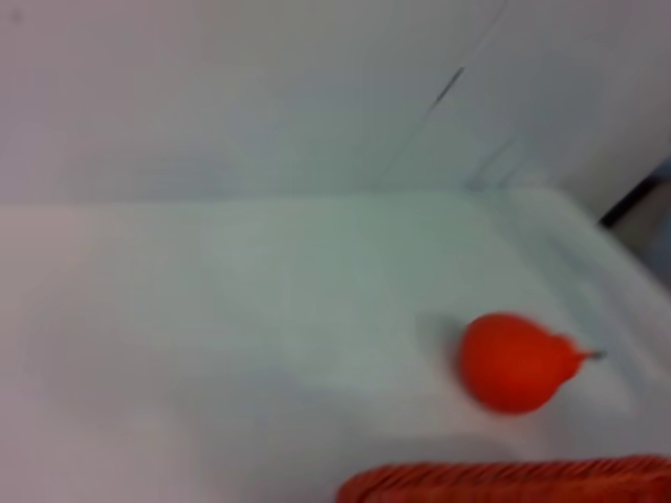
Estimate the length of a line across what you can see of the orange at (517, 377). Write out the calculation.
True span ≈ 7.6 cm
Edge pixels: (502, 413), (541, 326)
Span in pixels = √((541 − 502)² + (413 − 326)²) = 95 px
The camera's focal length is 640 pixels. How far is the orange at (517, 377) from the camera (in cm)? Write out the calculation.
Depth = focal length × true span / span in pixels = 640 × 7.6 / 95 = 51.2 cm
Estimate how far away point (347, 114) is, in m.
0.535
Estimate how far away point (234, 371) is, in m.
0.406
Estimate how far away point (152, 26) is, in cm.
37.2
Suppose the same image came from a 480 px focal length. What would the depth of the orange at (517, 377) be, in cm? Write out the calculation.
Depth = focal length × true span / span in pixels = 480 × 7.6 / 95 = 38.4 cm
